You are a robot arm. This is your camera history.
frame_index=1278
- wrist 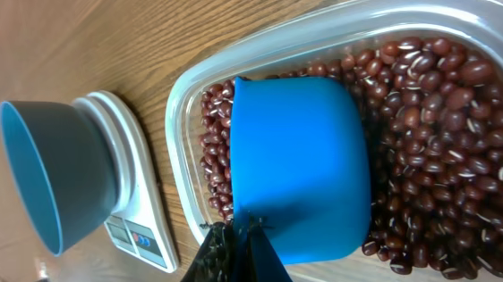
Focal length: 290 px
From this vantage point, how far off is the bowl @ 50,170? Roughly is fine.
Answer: 24 centimetres
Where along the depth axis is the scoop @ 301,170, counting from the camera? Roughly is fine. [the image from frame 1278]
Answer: 10 centimetres
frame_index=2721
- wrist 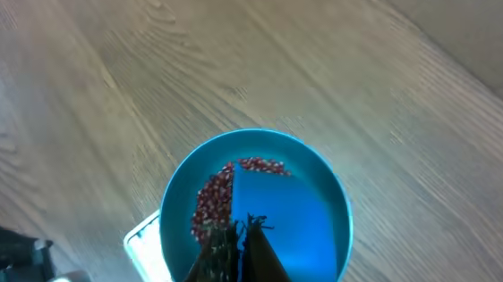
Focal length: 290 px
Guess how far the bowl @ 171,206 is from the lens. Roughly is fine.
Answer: 27 centimetres
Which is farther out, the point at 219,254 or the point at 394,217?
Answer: The point at 394,217
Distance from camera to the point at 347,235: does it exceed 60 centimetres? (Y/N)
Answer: N
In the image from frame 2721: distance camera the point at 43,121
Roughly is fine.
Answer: 39 centimetres
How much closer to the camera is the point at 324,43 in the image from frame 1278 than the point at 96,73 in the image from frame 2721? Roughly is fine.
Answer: 31 centimetres
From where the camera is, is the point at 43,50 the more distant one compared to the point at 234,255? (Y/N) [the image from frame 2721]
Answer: Y
